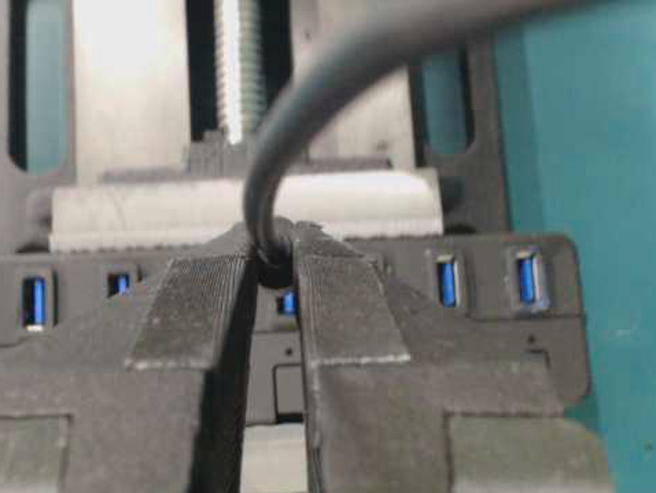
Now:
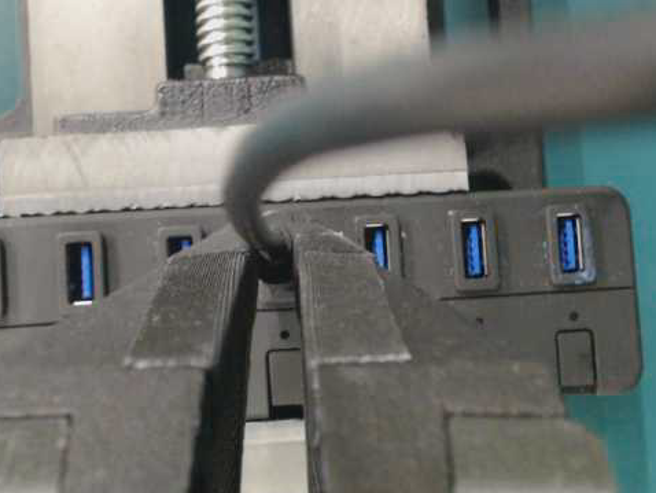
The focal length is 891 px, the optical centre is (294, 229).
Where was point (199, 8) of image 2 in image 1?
[219, 85]
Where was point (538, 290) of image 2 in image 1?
[501, 317]
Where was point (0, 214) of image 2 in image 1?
[53, 250]
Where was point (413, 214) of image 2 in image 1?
[397, 251]
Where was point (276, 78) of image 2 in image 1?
hidden
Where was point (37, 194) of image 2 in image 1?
[84, 233]
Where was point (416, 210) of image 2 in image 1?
[399, 248]
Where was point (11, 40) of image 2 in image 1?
[55, 111]
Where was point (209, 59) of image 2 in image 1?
[227, 126]
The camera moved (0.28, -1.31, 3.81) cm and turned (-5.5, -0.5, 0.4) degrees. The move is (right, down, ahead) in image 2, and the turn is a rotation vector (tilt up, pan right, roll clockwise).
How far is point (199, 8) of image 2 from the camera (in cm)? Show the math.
Match in image 1: (219, 85)
Lens distortion: small
Without the rotation = (219, 85) rotated by (5.5, 0.5, -0.4) degrees = (224, -4)
Disparity in x = 224 − 199 = 25 px
Pixels from centre = 224 − 294 = -70 px
Depth = (focal length × move right − pixels from centre × move ahead) / disparity = (891 × 0.28 − (-70) × 3.81) / 25 = (249.48 − (-266.7)) / 25 = 516.18 / 25 = 20.6 cm
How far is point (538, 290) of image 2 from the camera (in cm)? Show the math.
Match in image 1: (501, 317)
Lens distortion: small
Without the rotation = (501, 317) rotated by (5.5, 0.5, -0.4) degrees = (509, 230)
Disparity in y = 230 − 290 = -60 px
Pixels from centre = 230 − 229 = 1 px
Depth = (focal length × move down − pixels from centre × move ahead) / disparity = (891 × (-1.31) − 1 × 3.81) / (-60) = (-1167.21 − 3.81) / (-60) = -1171.02 / (-60) = 19.5 cm
